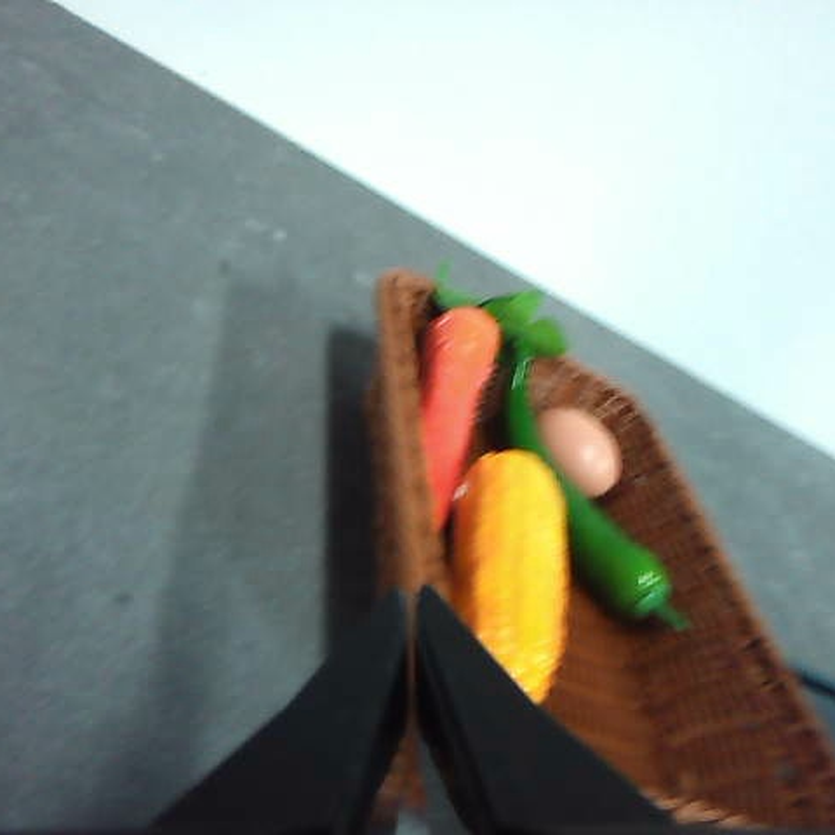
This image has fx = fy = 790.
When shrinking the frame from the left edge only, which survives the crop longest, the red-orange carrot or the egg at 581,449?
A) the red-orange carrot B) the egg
B)
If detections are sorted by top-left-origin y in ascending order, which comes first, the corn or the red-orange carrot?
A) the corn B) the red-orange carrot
B)
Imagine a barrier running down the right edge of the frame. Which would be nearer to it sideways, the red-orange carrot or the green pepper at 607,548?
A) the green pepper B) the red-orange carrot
A)
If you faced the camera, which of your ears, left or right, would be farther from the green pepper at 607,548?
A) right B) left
A)
